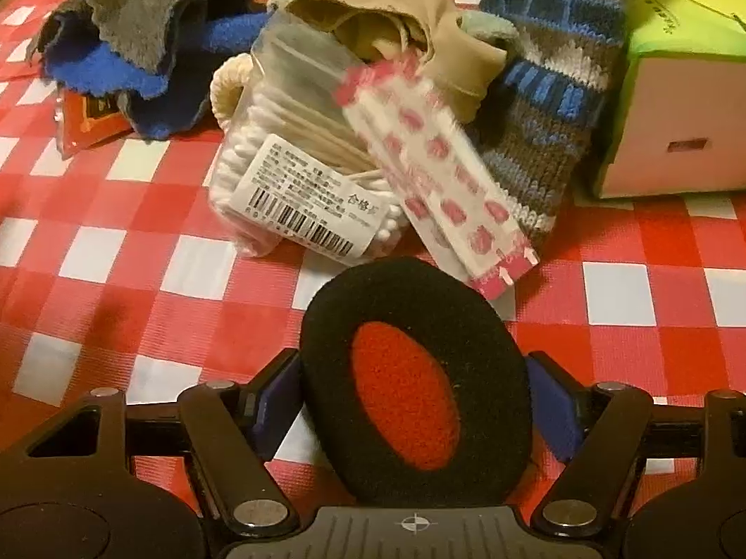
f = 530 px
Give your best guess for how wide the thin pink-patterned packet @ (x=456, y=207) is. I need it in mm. Approximately 30 mm
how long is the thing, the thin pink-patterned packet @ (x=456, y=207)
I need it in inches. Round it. Approximately 4 in
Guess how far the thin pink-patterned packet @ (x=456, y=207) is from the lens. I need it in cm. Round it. Approximately 17 cm
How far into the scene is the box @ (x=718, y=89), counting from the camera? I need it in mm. Approximately 164 mm
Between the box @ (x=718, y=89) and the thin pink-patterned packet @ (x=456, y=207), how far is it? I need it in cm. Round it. Approximately 11 cm
